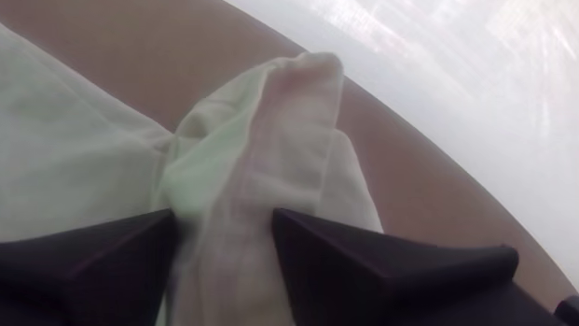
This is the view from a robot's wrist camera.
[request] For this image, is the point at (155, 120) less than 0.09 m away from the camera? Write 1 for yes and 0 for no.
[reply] 0
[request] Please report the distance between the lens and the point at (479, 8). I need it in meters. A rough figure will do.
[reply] 0.29
